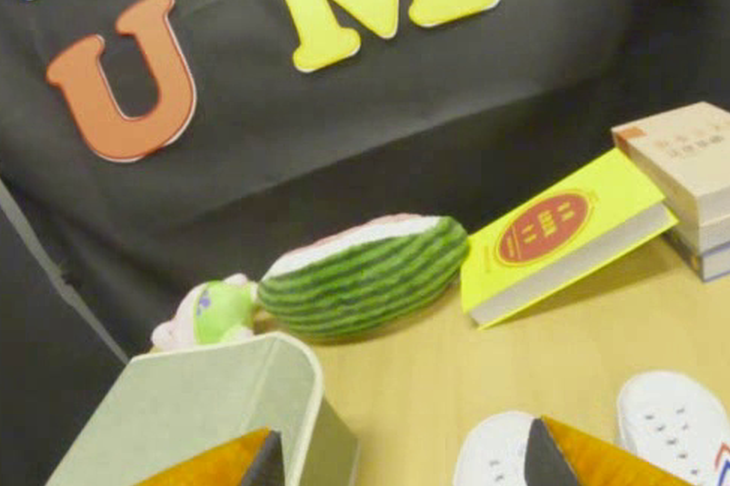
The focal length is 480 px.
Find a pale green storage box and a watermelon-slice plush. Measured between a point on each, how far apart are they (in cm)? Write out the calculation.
Pale green storage box: at (183, 414), depth ≈ 48.8 cm
Watermelon-slice plush: at (363, 272), depth ≈ 59.1 cm
Gap in the image plane ≈ 28.0 cm
Depth gap = 59.1 − 48.8 = 10.3 cm
Straight-line distance = √(gap in the image plane² + depth gap²) = √(28.0² + 10.3²) = 29.8 cm
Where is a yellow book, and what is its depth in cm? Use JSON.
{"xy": [558, 237], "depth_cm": 56.4}
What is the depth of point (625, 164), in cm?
58.9
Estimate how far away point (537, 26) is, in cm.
67.9
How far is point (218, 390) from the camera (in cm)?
45.2
